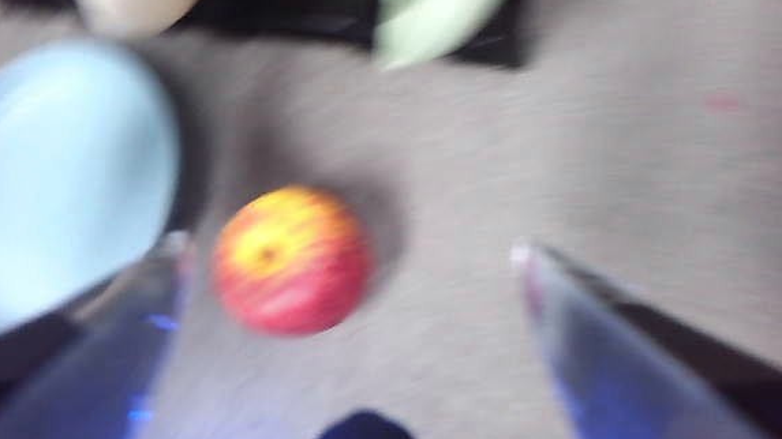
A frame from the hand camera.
> How wide does the apple measure?
7 centimetres
> If you stretched a string from the plate at pixel (47, 180) straight to the apple at pixel (292, 262), how long would it be?
23 centimetres
> For the apple and the plate, which is farther from the camera?
the plate
